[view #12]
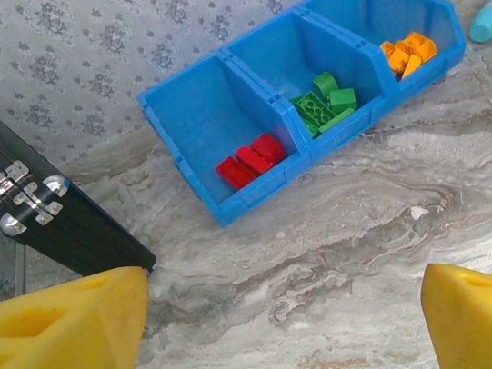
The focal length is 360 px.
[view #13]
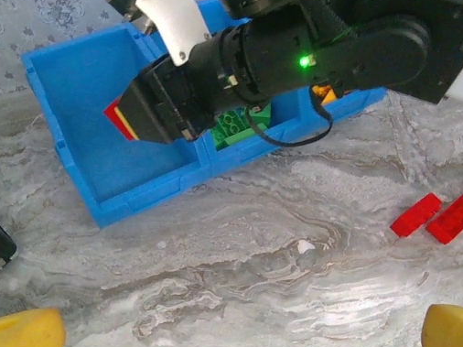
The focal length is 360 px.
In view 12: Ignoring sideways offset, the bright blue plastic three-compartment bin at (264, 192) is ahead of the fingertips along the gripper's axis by 34.0 cm.
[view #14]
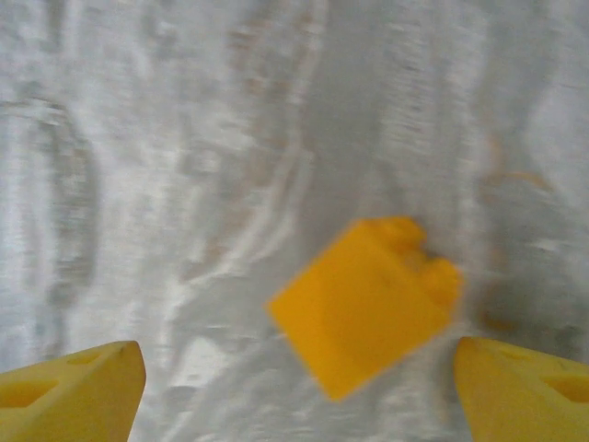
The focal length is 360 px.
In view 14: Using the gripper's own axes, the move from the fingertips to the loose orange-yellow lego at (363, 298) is 1.6 cm to the right, 1.6 cm up and 0.4 cm forward.
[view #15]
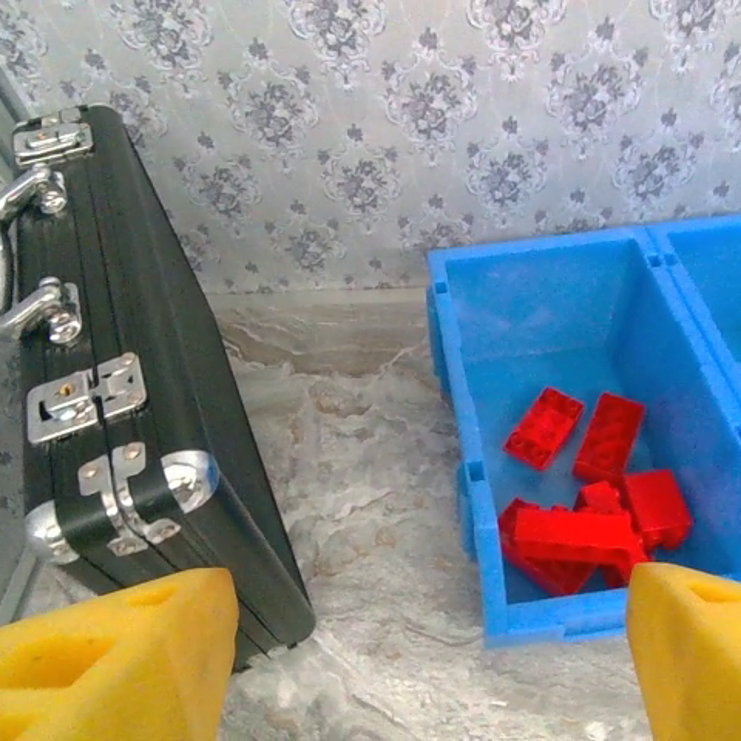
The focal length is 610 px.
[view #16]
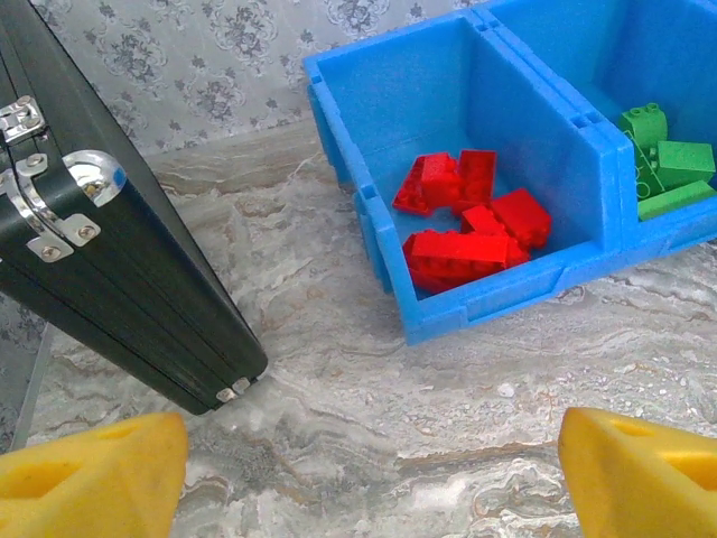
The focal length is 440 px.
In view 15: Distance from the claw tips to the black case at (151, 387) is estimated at 16.9 cm.
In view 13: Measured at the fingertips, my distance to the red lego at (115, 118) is 27.1 cm.
